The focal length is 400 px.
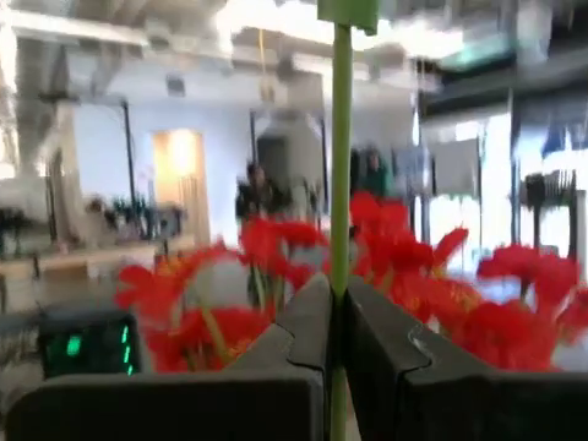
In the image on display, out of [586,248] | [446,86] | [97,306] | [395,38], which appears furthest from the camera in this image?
[446,86]

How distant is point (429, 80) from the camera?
180.83 inches

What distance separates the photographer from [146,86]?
3.944 meters

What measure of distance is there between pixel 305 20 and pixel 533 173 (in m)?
2.648

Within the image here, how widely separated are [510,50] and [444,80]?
0.711 meters

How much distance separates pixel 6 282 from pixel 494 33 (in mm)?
4586

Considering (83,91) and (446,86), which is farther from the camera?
(446,86)

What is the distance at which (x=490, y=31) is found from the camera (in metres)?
3.866

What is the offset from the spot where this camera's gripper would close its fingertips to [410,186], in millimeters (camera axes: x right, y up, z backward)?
(1295, 395, -4307)

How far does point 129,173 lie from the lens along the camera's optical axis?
3.866 m

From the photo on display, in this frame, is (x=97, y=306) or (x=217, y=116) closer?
(x=97, y=306)

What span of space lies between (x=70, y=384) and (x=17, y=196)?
4.204 meters

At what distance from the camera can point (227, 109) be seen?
423.3cm

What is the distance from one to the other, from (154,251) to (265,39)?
252.7 cm

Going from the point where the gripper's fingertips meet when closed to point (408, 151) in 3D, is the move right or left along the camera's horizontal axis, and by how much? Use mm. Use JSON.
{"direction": "right", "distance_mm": 1273}

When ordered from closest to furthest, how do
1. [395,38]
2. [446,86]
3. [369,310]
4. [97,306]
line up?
[369,310], [97,306], [395,38], [446,86]

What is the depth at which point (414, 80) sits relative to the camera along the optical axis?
4.511 m

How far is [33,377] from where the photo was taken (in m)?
2.358

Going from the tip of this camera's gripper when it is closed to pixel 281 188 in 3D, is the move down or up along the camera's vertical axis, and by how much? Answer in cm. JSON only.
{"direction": "up", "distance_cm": 32.3}

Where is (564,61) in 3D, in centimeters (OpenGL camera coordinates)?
(256.2, 150.4, -370.1)

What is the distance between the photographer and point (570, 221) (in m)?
3.611

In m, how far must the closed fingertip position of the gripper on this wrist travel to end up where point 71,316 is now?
2.563

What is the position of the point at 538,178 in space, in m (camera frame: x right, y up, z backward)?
(2.377, 0.411, -3.803)

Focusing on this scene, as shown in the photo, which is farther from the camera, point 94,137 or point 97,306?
point 94,137

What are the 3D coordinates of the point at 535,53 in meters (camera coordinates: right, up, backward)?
(2.395, 1.655, -3.872)

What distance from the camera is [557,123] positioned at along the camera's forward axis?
12.289 ft

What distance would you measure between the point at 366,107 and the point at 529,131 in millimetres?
1651
